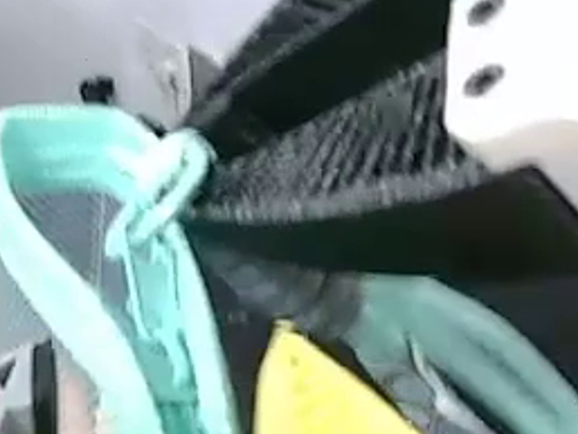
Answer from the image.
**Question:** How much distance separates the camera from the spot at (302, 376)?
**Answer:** 130 millimetres

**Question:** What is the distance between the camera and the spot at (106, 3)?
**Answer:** 1694 millimetres

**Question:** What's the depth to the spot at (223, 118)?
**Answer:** 189 millimetres

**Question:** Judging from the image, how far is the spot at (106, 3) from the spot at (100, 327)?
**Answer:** 1601 millimetres

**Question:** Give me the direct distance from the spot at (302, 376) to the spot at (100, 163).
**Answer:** 80 millimetres

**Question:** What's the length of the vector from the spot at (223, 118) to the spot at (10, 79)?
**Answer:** 1749 millimetres

